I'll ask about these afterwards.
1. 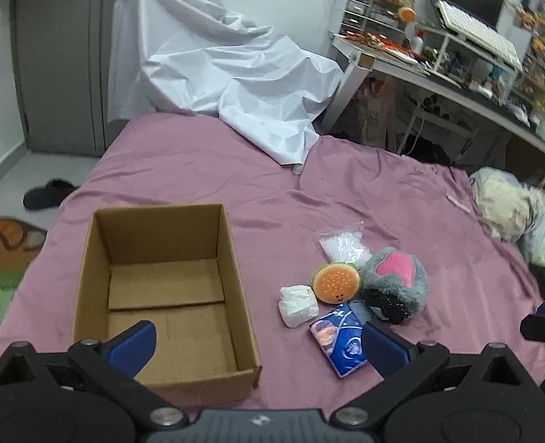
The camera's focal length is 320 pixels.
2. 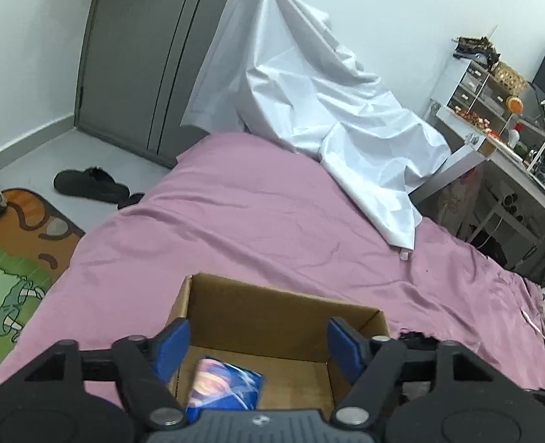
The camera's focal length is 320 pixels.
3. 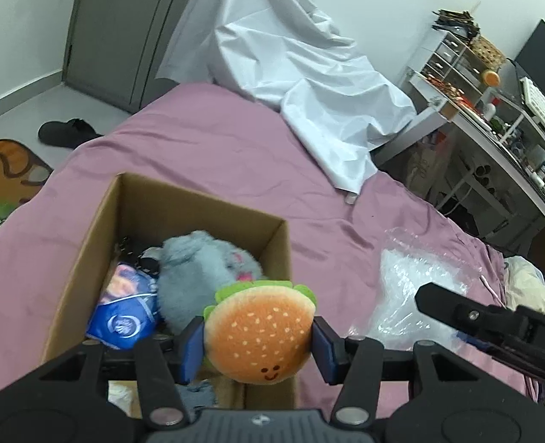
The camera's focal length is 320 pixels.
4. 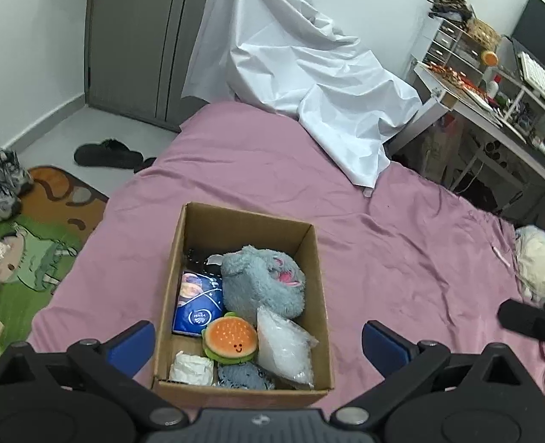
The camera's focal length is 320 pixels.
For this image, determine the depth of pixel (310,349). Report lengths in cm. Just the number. 29.2
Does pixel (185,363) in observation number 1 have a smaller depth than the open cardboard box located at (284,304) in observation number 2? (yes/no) No
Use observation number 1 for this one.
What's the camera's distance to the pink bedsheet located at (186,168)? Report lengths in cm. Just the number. 55.4
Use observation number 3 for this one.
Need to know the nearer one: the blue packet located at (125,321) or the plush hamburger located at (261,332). plush hamburger
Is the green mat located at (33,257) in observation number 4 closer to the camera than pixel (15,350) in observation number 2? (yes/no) No
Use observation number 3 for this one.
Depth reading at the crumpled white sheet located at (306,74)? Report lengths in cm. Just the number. 73.9
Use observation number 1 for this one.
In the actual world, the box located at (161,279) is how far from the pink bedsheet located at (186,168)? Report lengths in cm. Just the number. 25.0
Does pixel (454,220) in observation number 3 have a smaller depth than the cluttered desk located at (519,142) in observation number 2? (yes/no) No
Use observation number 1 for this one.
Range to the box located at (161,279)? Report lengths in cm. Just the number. 36.9
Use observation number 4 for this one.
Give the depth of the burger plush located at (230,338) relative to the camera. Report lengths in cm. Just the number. 30.0
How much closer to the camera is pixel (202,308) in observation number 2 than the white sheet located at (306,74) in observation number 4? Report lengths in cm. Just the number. 57.9
